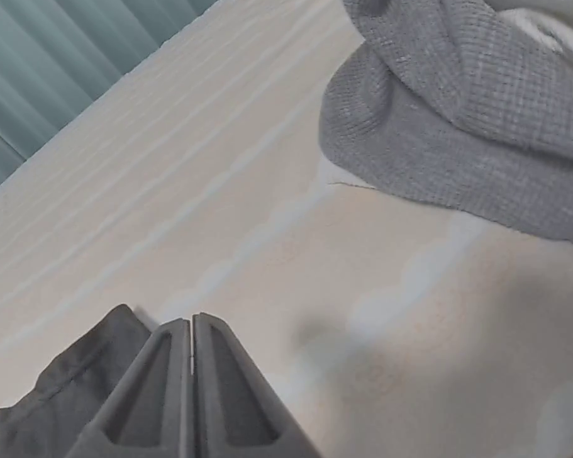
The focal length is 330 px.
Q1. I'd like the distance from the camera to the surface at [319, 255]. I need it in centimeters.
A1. approx. 16.8 centimeters

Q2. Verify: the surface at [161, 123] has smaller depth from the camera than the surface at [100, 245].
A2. nope

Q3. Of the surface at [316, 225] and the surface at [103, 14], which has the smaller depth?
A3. the surface at [316, 225]

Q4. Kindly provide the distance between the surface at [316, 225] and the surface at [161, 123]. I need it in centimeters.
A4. approx. 29.9 centimeters

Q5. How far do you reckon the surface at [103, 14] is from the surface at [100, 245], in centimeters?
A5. approx. 114.4 centimeters

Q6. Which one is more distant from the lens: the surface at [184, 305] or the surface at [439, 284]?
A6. the surface at [184, 305]

